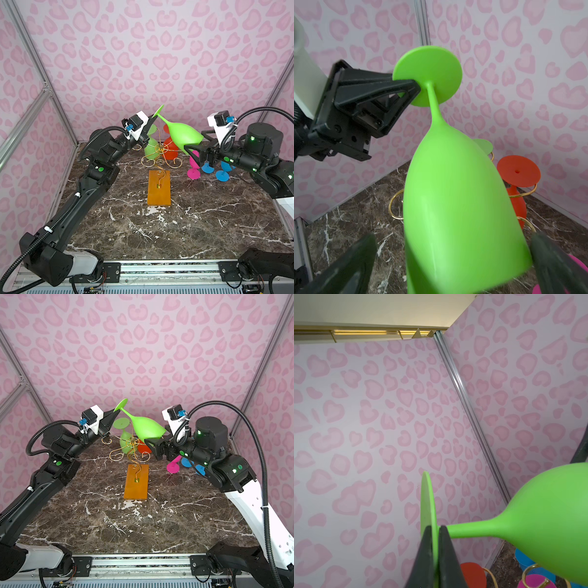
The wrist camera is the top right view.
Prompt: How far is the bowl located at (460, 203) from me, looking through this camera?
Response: ~3.4 inches

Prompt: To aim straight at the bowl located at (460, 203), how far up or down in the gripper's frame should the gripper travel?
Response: 0.9 inches up

